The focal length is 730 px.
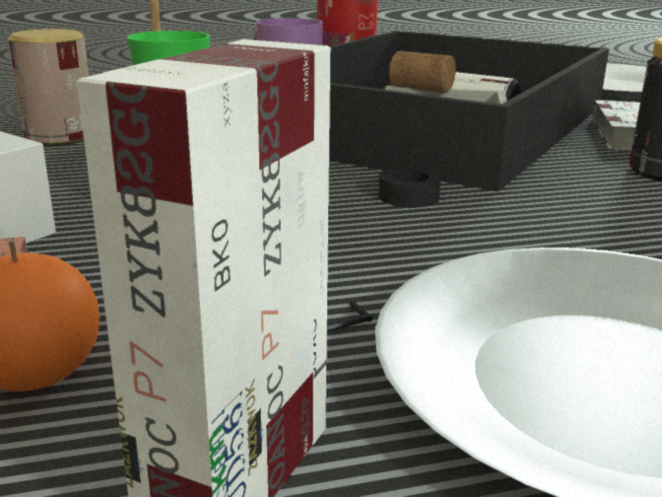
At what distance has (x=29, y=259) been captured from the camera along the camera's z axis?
35.0 centimetres

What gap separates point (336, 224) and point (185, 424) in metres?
0.344

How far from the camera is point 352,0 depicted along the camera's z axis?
3.321 ft

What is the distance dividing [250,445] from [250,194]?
95mm

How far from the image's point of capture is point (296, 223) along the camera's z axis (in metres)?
0.268

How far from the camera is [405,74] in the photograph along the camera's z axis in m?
0.797

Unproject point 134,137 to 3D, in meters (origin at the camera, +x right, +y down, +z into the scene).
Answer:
(-0.055, -0.031, 0.205)

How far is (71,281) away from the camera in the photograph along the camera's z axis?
0.350 metres

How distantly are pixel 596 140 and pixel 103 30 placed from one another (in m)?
1.192

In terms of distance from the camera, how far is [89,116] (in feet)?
0.686

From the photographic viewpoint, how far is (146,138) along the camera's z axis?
203 mm

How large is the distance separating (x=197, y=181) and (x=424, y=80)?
0.622 meters

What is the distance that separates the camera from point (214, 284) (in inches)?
8.77

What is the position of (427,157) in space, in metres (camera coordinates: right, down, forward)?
(0.088, -0.083, 0.671)

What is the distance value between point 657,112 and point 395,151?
235 mm

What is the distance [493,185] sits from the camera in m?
0.647

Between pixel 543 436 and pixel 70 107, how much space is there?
60.4 cm

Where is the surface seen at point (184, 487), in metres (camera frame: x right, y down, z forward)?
(-0.050, 0.082, 0.251)
